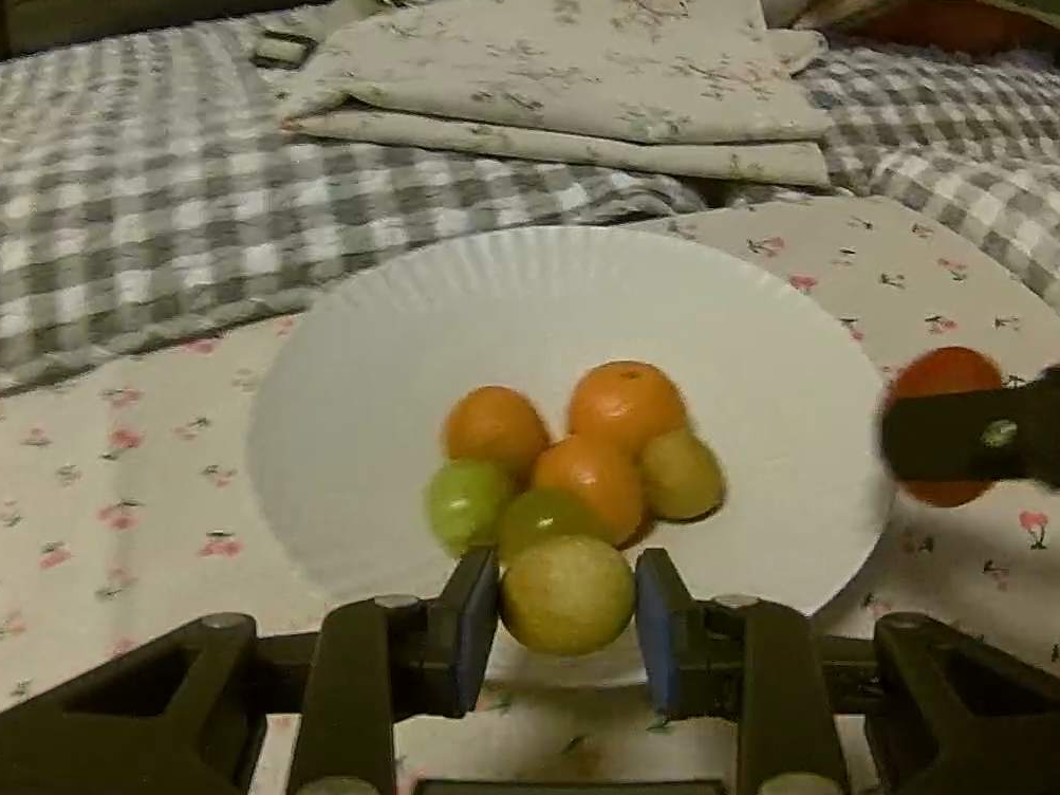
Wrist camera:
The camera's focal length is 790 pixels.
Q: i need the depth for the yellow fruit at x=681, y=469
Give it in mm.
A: Roughly 237 mm
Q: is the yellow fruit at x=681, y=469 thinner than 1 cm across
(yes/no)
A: No
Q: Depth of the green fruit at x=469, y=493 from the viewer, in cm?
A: Roughly 21.9 cm
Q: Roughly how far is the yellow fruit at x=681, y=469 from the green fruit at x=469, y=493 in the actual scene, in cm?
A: Roughly 6.5 cm
